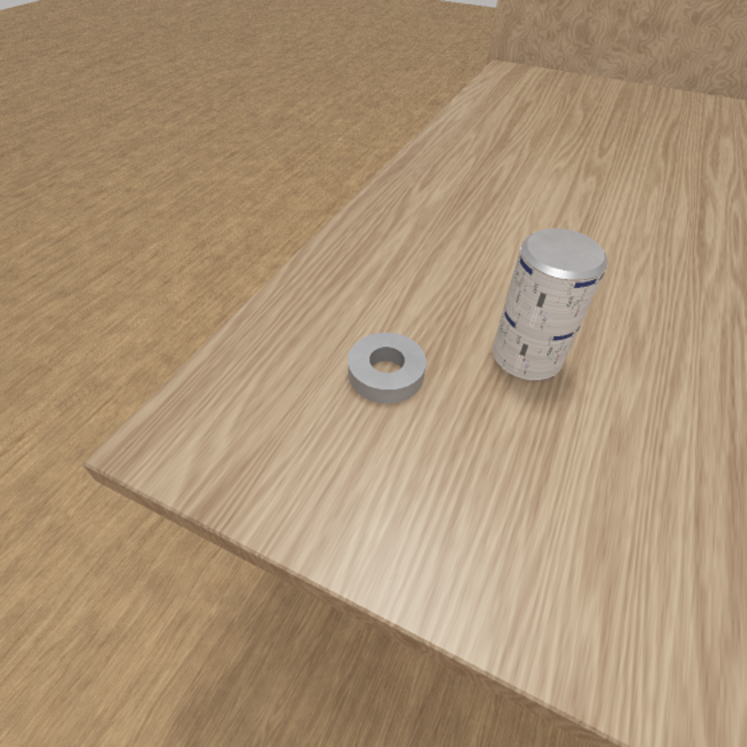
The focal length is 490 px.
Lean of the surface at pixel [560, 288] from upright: 0 degrees
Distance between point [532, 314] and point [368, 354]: 0.144 metres
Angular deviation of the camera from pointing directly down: 42 degrees
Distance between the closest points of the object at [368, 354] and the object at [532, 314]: 0.068 metres
